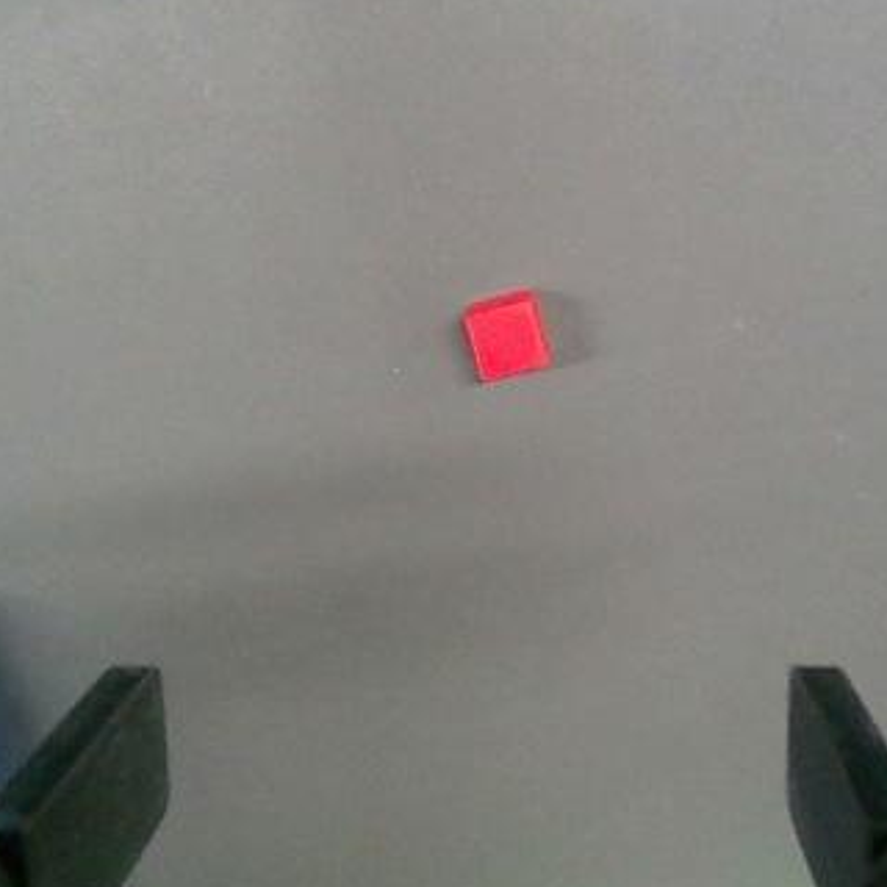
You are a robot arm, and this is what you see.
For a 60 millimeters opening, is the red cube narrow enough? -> Yes
